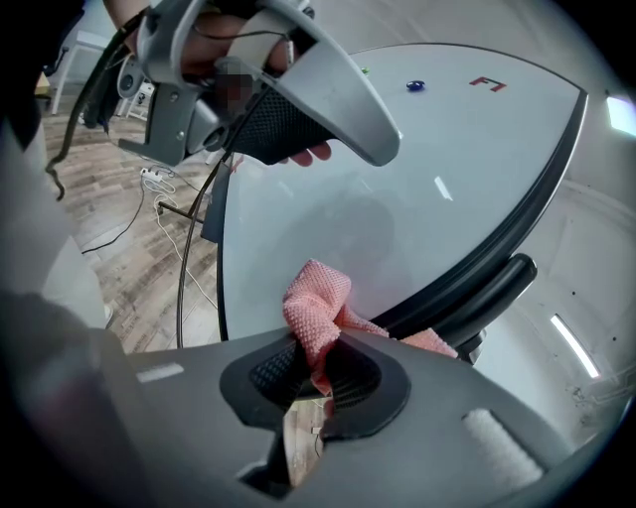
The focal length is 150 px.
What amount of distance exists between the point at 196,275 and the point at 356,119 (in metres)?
1.321

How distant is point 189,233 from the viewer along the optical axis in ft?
2.398

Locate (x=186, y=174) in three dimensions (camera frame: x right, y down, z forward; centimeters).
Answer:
(-163.7, -95.3, 137.8)

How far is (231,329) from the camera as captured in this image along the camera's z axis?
0.201 metres

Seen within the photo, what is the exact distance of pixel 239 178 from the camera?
418 mm

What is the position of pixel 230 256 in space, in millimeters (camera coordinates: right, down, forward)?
(-178, 11, 276)

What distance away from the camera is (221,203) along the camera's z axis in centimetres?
38.4

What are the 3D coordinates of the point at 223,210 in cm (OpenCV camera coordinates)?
(-26.8, -11.3, 37.2)

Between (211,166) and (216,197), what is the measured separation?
2415 mm

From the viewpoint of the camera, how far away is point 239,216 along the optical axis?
315 mm

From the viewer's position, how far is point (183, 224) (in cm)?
106.5

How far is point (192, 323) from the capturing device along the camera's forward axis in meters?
0.731

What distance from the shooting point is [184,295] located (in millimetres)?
791

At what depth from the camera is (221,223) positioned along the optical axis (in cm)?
33.9
